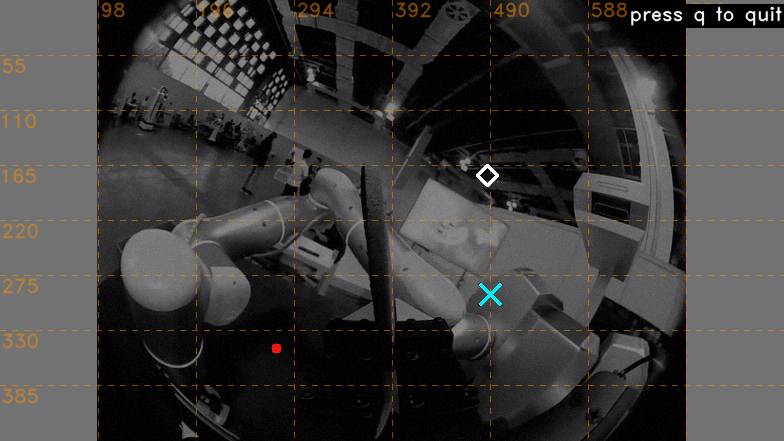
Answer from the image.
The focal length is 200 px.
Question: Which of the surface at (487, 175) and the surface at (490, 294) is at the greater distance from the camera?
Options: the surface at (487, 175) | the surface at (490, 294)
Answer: the surface at (487, 175)

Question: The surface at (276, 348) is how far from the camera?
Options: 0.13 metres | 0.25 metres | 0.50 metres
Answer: 0.50 metres

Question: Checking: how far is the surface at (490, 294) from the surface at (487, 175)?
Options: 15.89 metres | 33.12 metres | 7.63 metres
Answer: 7.63 metres

